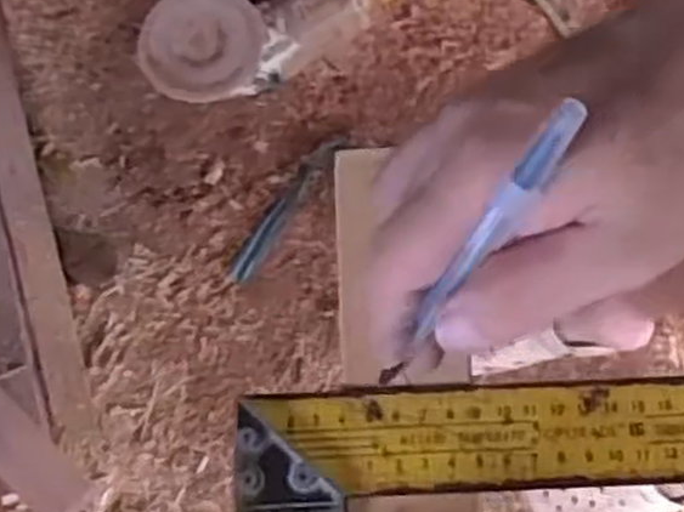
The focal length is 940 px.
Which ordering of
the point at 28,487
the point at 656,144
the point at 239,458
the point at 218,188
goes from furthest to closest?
the point at 218,188, the point at 28,487, the point at 239,458, the point at 656,144

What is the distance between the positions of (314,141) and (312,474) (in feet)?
3.571

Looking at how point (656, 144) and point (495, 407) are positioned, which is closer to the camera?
point (656, 144)

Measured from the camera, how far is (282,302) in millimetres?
1342

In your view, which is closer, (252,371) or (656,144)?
(656,144)

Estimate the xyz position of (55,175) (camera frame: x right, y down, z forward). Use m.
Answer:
(-0.428, -0.120, 1.442)

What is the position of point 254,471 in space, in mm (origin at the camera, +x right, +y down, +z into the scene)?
(-32, 80, 346)

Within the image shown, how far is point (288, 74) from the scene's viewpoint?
1.421m

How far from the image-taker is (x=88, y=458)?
1293 millimetres

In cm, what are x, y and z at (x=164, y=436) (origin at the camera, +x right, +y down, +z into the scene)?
(-24.4, 24.9, 130.4)

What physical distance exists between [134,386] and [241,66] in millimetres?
468

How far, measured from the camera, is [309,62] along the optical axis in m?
1.423

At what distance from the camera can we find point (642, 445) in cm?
33.9

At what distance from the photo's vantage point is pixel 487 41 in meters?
1.422

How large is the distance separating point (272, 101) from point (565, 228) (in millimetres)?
1191

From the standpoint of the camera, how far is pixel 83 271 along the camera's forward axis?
1.386 meters

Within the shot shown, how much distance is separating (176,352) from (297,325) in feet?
0.576

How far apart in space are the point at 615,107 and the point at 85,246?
1.224m

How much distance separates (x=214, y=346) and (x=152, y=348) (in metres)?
0.091

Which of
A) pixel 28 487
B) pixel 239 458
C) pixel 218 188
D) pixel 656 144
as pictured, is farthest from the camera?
pixel 218 188

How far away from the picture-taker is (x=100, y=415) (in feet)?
4.326

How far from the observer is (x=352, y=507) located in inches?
13.38
